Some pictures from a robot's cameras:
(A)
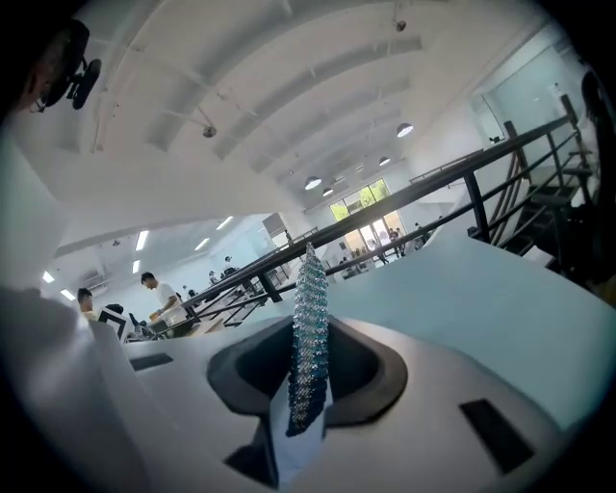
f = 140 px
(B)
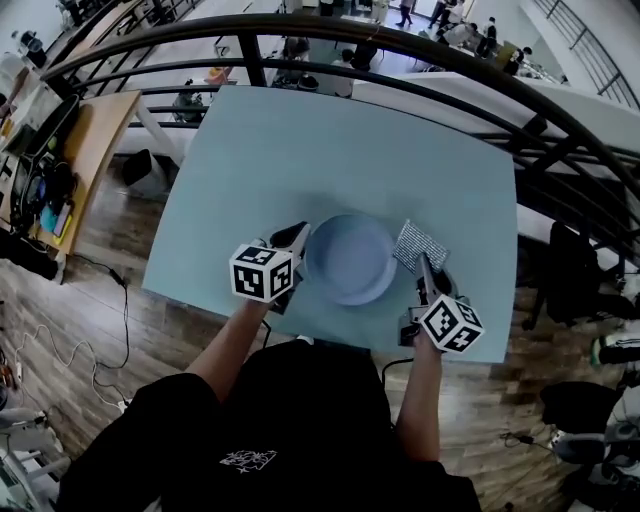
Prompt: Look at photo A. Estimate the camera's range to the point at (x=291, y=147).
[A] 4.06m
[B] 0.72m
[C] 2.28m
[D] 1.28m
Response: [A]

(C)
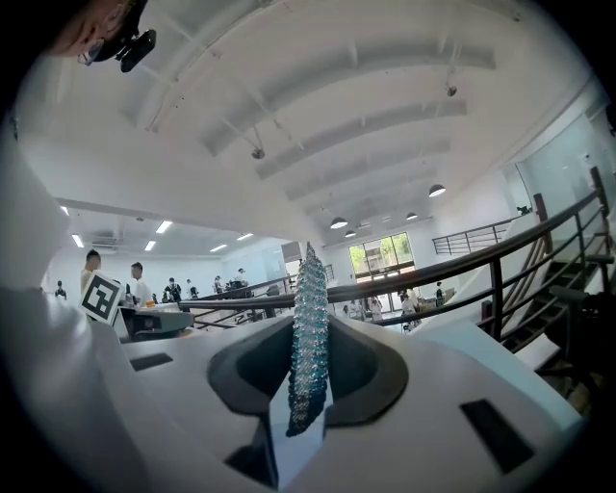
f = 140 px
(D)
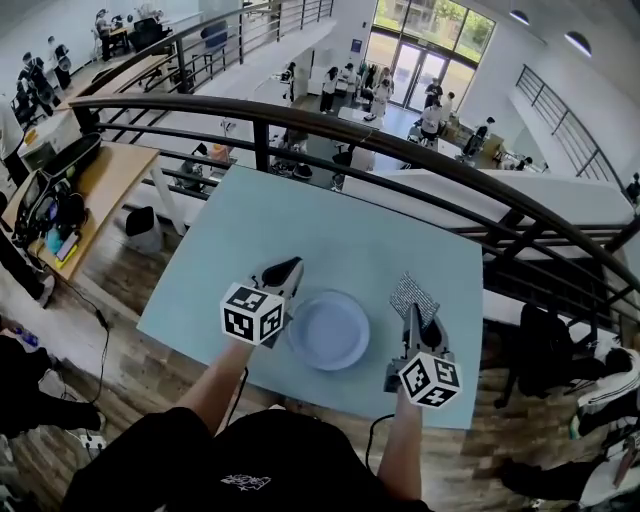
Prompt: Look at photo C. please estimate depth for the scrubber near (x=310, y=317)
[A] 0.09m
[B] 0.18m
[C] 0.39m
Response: [A]

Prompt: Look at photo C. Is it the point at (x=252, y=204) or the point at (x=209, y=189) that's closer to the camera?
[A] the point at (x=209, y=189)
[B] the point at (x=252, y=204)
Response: [A]

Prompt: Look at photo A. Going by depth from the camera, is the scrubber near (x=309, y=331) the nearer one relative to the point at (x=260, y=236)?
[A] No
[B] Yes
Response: [B]

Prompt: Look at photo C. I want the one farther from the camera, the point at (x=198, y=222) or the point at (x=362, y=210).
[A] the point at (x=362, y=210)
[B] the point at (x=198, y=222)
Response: [A]

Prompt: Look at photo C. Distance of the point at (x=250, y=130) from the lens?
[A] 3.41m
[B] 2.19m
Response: [B]

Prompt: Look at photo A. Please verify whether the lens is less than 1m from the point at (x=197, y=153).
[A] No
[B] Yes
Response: [A]

